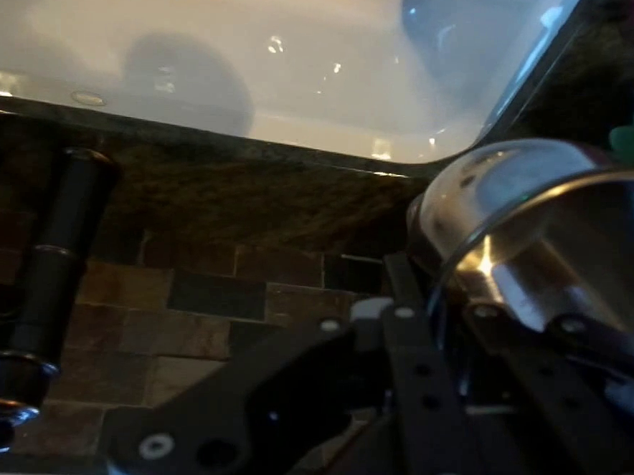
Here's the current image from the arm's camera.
Check which of the surface at (586, 402) and the surface at (275, 77) is farther from the camera. Use a full sentence. -> For the surface at (586, 402) versus the surface at (275, 77), the deeper object is the surface at (275, 77).
Could you figure out which of the surface at (64, 116) and the surface at (508, 466) is farther away? Use a full sentence. -> Between the surface at (64, 116) and the surface at (508, 466), the greater distance from the camera belongs to the surface at (64, 116).
Work out which of the surface at (508, 74) and the surface at (440, 392) is closer to the camera. Use a full sentence. -> Between the surface at (508, 74) and the surface at (440, 392), the one closer to the camera is the surface at (440, 392).
Give the 3D distance separating the surface at (440, 392) and the surface at (586, 402). Use a full sentence. -> In the real scene, the surface at (440, 392) and the surface at (586, 402) are separated by 0.024 meters, point to point.
What's the distance to the surface at (62, 423) from the camera position? Use a full sentence. -> The depth of the surface at (62, 423) is 0.456 meters.
What is the distance between the surface at (508, 74) and the surface at (508, 466), measured point to point? Use a full sentence. -> The segment joining the surface at (508, 74) and the surface at (508, 466) has a length of 0.423 meters.
